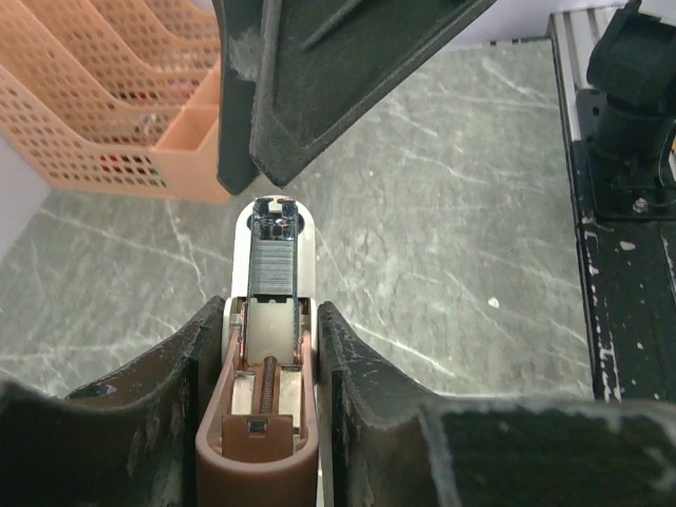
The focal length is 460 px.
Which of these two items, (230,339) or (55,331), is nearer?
(230,339)

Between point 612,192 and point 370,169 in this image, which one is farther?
point 370,169

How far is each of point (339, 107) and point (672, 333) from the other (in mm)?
391

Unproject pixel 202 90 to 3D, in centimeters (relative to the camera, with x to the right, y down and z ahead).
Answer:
(-17.9, -21.5, 58.6)

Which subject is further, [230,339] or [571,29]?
[571,29]

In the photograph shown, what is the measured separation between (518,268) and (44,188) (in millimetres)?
664

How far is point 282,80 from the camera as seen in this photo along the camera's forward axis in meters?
0.119

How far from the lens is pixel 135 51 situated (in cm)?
72.3

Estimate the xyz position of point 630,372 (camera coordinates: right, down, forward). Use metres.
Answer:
(0.227, 0.093, 0.376)

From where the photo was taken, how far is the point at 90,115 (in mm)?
630

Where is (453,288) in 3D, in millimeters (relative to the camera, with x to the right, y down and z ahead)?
(109, 34, 447)

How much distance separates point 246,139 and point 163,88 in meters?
0.567

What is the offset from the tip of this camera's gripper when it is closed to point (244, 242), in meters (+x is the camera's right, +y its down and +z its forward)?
(-0.011, -0.022, 0.004)

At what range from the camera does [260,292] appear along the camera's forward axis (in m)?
0.136

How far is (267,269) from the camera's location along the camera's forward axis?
0.462 ft

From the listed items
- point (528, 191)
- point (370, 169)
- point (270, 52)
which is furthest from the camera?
point (370, 169)

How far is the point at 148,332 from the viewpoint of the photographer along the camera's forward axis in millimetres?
477

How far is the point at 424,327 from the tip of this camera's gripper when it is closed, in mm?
301

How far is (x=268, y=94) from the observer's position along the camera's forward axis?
11.8 centimetres

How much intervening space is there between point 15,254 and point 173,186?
25.3cm

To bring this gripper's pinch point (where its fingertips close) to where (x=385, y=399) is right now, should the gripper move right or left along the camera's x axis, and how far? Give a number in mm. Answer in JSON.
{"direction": "right", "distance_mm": 28}

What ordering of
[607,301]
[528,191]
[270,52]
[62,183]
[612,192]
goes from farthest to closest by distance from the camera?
1. [62,183]
2. [528,191]
3. [612,192]
4. [607,301]
5. [270,52]

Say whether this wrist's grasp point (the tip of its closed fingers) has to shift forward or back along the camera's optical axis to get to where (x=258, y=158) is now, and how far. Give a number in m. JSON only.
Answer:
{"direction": "back", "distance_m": 0.028}

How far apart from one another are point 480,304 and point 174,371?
1.263 ft

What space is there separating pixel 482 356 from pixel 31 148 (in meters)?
0.630

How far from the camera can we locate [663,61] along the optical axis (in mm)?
386

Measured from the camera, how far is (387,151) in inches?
22.77
